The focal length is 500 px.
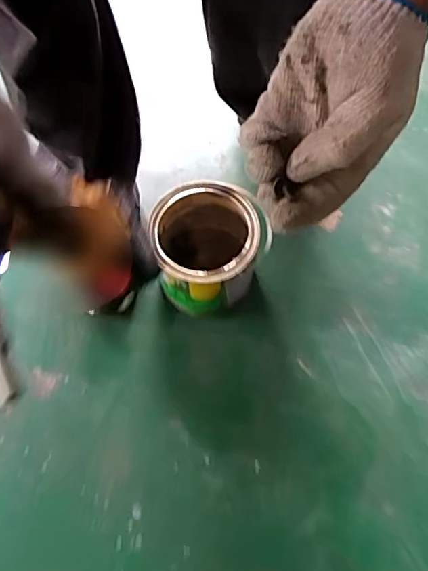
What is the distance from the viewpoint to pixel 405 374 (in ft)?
2.64

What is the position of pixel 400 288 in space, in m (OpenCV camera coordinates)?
(0.312, 0.003, 0.840)

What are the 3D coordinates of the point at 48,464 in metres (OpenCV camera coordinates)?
(-0.246, 0.263, 0.752)

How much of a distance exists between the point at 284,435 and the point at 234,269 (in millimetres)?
261

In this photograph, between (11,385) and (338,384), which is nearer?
(11,385)

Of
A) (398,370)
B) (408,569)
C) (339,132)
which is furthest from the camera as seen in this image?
(398,370)

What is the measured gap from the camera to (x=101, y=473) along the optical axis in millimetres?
751

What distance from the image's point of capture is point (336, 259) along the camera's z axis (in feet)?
2.84

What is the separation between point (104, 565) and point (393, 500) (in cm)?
41.2

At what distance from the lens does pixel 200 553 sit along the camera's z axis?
2.304 ft

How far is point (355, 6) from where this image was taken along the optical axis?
297mm

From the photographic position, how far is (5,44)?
0.54 m

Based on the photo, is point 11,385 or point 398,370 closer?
point 11,385

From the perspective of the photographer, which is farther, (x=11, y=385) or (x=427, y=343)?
(x=427, y=343)

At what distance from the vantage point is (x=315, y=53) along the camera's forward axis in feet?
1.03

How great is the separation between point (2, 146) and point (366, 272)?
2.089 ft

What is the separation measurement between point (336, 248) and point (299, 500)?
0.41 metres

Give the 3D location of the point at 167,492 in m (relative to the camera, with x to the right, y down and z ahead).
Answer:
(-0.067, 0.295, 0.735)

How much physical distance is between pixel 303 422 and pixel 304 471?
6.7 cm

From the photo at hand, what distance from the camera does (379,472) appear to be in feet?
2.44

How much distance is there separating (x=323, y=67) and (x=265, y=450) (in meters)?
0.57

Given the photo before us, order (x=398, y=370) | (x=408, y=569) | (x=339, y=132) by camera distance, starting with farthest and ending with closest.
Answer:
(x=398, y=370)
(x=408, y=569)
(x=339, y=132)

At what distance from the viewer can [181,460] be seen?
0.75m
